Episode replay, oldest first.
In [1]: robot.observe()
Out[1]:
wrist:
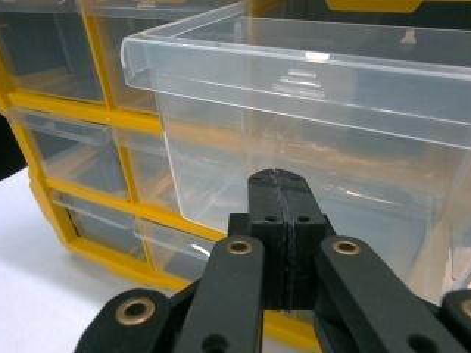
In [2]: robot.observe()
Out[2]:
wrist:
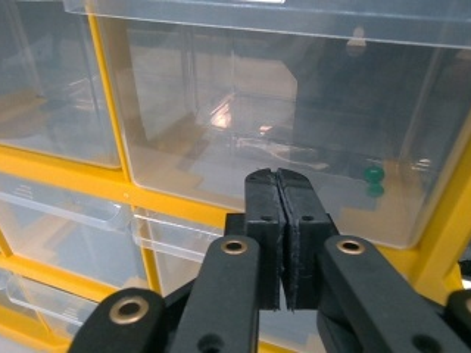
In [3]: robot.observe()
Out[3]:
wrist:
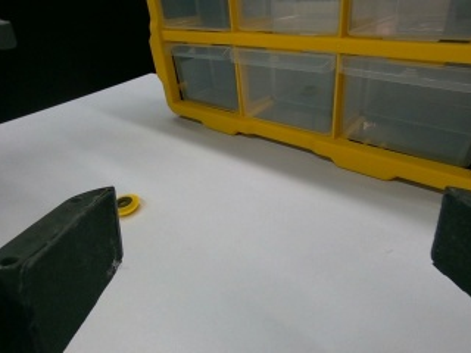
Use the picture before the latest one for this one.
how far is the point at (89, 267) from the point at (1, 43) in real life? 0.134 meters
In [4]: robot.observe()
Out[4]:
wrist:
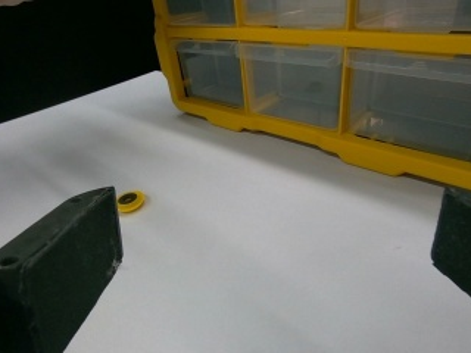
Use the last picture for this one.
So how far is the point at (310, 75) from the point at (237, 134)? 0.120 meters
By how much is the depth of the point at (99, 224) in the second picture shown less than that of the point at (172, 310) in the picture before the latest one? 0.043 meters
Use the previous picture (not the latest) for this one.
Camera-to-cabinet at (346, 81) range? 0.281 meters
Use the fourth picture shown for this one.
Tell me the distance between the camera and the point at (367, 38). 0.247 meters
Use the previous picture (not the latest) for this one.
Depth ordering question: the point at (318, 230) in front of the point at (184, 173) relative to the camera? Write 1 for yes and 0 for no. 1
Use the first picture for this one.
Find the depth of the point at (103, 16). 0.214 meters
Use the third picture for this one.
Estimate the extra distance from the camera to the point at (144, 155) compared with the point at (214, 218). 0.113 meters
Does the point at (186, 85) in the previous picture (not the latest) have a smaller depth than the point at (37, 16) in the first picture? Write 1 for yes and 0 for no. 0
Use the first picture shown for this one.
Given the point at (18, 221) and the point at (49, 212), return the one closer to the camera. The point at (49, 212)
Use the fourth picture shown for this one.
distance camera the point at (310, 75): 0.307 meters
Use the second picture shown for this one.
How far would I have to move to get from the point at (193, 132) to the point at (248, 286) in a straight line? 0.066 meters
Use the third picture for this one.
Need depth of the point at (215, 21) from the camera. 0.348 meters
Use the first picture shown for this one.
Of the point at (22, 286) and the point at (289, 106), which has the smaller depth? The point at (289, 106)
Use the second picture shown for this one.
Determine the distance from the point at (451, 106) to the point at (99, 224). 0.152 meters
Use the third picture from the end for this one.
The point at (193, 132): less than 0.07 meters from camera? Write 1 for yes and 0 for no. 0
